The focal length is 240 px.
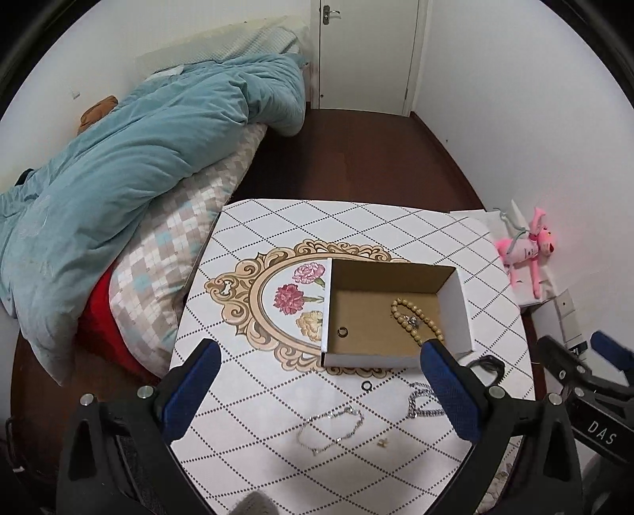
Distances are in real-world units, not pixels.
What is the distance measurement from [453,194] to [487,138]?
0.41 meters

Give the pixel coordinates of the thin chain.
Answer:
[328,429]

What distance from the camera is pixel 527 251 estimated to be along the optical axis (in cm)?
61.9

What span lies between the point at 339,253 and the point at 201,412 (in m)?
0.31

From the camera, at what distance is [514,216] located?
27.90 inches

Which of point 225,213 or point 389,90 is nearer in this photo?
point 225,213

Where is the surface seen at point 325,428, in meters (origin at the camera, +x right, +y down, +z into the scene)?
(0.006, 0.187, 0.243)

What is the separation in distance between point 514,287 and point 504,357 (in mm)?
518

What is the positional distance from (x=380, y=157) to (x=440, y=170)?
39.9cm

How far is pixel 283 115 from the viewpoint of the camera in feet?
2.50

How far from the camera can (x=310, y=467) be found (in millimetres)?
214

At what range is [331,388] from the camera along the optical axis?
271 millimetres

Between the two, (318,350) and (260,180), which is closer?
(318,350)

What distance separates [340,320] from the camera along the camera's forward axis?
12.64 inches

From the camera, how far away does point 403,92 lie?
5.375 ft

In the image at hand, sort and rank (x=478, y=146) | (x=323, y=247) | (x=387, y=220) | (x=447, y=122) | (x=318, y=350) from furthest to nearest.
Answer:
1. (x=447, y=122)
2. (x=478, y=146)
3. (x=387, y=220)
4. (x=323, y=247)
5. (x=318, y=350)

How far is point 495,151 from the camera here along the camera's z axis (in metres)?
0.84

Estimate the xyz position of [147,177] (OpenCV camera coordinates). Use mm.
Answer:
(-291, -156, 314)
